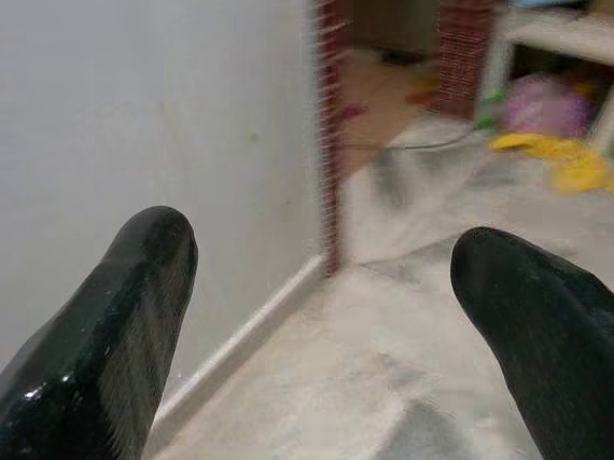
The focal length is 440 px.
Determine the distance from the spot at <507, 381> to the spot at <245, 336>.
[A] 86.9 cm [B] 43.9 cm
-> [A]
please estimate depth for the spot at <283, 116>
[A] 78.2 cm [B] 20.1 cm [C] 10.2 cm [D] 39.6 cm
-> [A]
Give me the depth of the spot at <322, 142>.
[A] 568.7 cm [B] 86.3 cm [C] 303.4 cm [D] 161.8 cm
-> [B]
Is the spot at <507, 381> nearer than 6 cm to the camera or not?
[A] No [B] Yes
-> [A]
